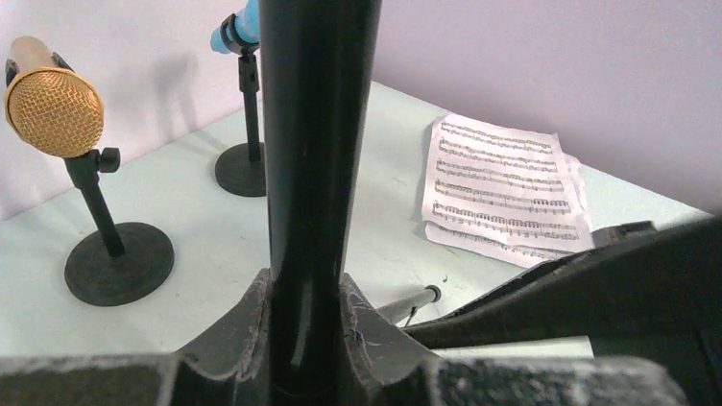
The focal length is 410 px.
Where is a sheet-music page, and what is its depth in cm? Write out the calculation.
Position in the image: (502, 199)
Edge pixels: (426, 176), (586, 211)
Size in the image = sqrt((586 - 426)^2 + (211 - 176)^2) = 164 px
Physical size ≈ 21.7 cm
Distance = focal length * physical size / size in the image = 410 * 21.7 / 164 = 54.2 cm
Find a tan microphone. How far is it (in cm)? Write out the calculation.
Position in the image: (53, 103)
Edge pixels: (18, 134), (73, 71)
Size in the image = sqrt((73 - 18)^2 + (134 - 71)^2) = 84 px
Physical size ≈ 4.7 cm
Distance = focal length * physical size / size in the image = 410 * 4.7 / 84 = 22.9 cm
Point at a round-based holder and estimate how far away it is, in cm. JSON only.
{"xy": [109, 280], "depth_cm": 42.5}
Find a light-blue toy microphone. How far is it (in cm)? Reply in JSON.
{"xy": [248, 29], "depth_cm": 40.5}
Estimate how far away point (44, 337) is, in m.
0.394
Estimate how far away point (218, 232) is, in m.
0.503
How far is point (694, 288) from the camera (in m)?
0.078
